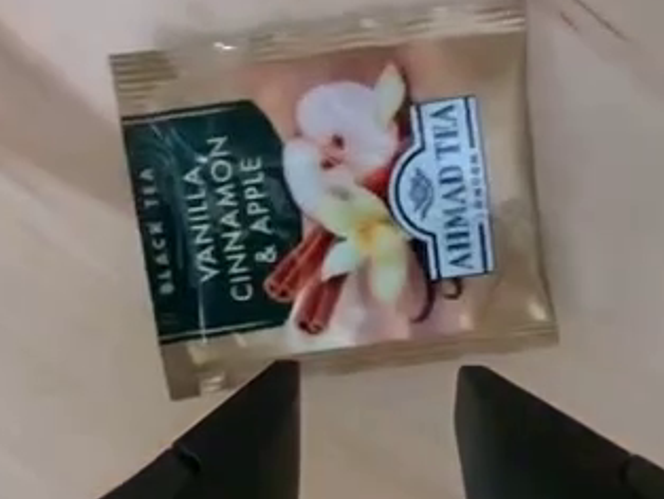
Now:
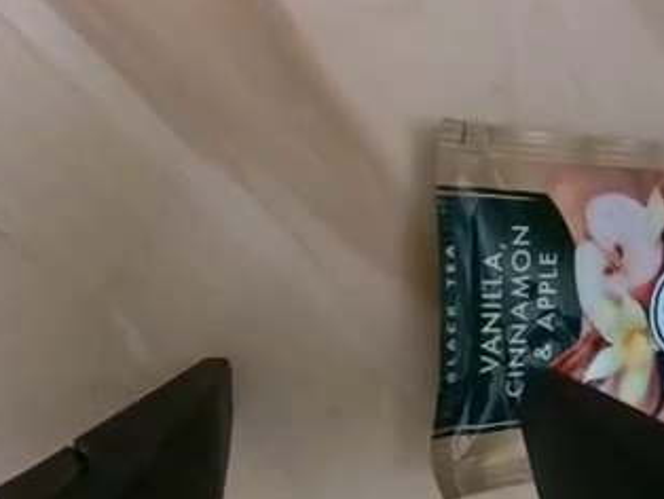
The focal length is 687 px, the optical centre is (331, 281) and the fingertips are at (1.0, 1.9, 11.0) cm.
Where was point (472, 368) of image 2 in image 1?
[195, 279]
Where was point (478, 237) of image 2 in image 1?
[179, 156]
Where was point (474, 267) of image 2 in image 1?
[179, 184]
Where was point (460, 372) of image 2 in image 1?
[181, 283]
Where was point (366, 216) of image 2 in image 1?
[86, 155]
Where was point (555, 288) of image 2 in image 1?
[265, 192]
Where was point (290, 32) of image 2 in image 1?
out of view
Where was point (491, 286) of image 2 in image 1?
[195, 200]
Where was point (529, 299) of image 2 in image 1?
[238, 206]
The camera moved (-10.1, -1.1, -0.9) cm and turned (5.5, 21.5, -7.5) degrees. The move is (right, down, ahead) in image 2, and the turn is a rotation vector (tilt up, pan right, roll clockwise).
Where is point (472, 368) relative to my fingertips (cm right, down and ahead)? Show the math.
Match in image 1: (195, 279)
Lens distortion: small
Corrected for the turn = (195, 279) rotated by (-5.5, -21.5, 7.5) degrees = (-113, 311)
Disparity in x = -113 - 472 = -585 px
Pixels from centre = -113 - 331 = -444 px
Depth = (focal length · move right - pixels from centre · move ahead) / disparity = (687 · (-10.1) - (-444) · (-0.9)) / (-585) = (-6938.7 - 399.6) / (-585) = -7338.3 / (-585) = 12.5 cm
Right of the camera = (x - centre x) · depth / focal length = (472 - 331) · 12.5 / 687 = 2.6 cm
Down from the camera = (y - centre y) · depth / focal length = (368 - 281) · 12.5 / 687 = 1.6 cm
Offset = (right, down, depth) - fingertips = (2.6, 1.6, 12.5) - (1.0, 1.9, 11.0) = (1.6, -0.3, 1.5) cm
Between the fingers? no
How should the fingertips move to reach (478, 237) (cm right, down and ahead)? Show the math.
Match in image 1: (179, 156)
Lens distortion: small
Corrected for the turn = (179, 156) rotated by (-5.5, -21.5, 7.5) degrees = (-108, 168)
Disparity in x = -108 - 478 = -586 px
Pixels from centre = -108 - 331 = -439 px
Depth = (focal length · move right - pixels from centre · move ahead) / disparity = (687 · (-10.1) - (-439) · (-0.9)) / (-586) = (-6938.7 - 395.1) / (-586) = -7333.8 / (-586) = 12.5 cm
Right of the camera = (x - centre x) · depth / focal length = (478 - 331) · 12.5 / 687 = 2.7 cm
Down from the camera = (y - centre y) · depth / focal length = (237 - 281) · 12.5 / 687 = -0.8 cm
Offset = (right, down, depth) - fingertips = (2.7, -0.8, 12.5) - (1.0, 1.9, 11.0) = (1.7, -2.7, 1.5) cm
Between the fingers? no
